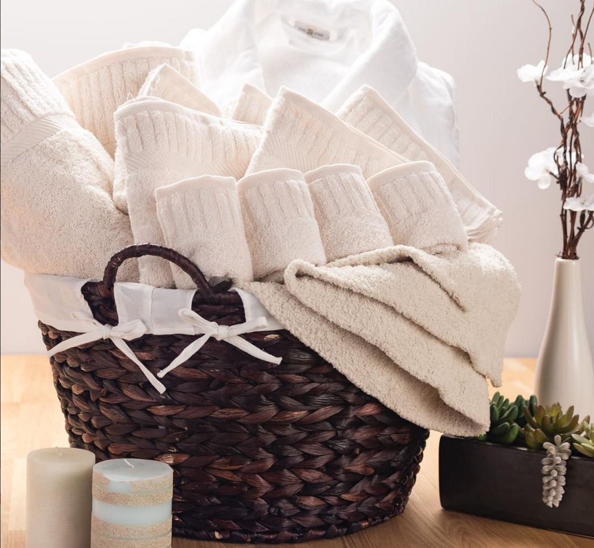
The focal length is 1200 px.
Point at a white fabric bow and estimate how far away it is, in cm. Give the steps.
Pixel: (220, 335)
Edge pixels: (157, 373), (281, 358)
Size in pixels = √((281 − 157)² + (373 − 358)²) = 125 px
True size ≈ 12.4 cm
Depth = focal length × true size ÷ size in pixels = 1200 × 12.4 ÷ 125 = 119.0 cm
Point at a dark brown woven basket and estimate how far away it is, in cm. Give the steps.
Pixel: (238, 425)
Edge pixels: (42, 333), (405, 500)
Size in pixels = √((405 − 42)² + (500 − 333)²) = 400 px
True size ≈ 41.3 cm
Depth = focal length × true size ÷ size in pixels = 1200 × 41.3 ÷ 400 = 123.9 cm
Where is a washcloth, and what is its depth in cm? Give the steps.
Pixel: (407, 327)
Edge pixels: (246, 283), (502, 355)
Size in pixels = √((502 − 246)² + (355 − 283)²) = 266 px
True size ≈ 27.4 cm
Depth = focal length × true size ÷ size in pixels = 1200 × 27.4 ÷ 266 = 123.6 cm
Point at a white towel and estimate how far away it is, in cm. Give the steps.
Pixel: (173, 160)
Edge pixels: (141, 280), (197, 112)
Size in pixels = √((197 − 141)² + (280 − 112)²) = 177 px
True size ≈ 18.6 cm
Depth = focal length × true size ÷ size in pixels = 1200 × 18.6 ÷ 177 = 126.1 cm
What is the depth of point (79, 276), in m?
1.27
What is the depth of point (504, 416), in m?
1.41
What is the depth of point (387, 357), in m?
1.24
